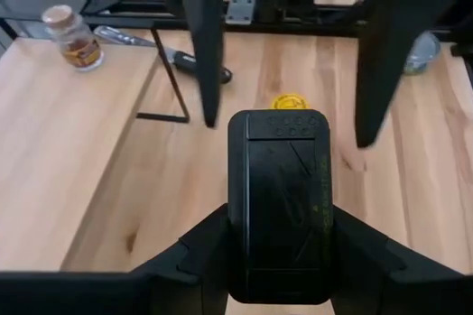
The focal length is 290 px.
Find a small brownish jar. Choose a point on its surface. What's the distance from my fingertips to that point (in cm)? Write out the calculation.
Where the fingertips would meet: pixel (277, 216), depth ~ 11.0 cm
Small brownish jar: pixel (69, 30), depth ~ 30.3 cm
Forward = object depth - fingertip depth = 30.3 - 11.0 = 19.3 cm
Right of the fingertips ~ -20.0 cm
Down from the fingertips ~ -16.1 cm
Total distance = sqrt(forward**2 + right**2 + down**2) = sqrt(19.3**2 + (-20.0)**2 + (-16.1)**2) = 32.1 cm
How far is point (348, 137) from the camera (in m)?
0.459
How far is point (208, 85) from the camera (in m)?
0.118
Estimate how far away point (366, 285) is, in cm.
6.6
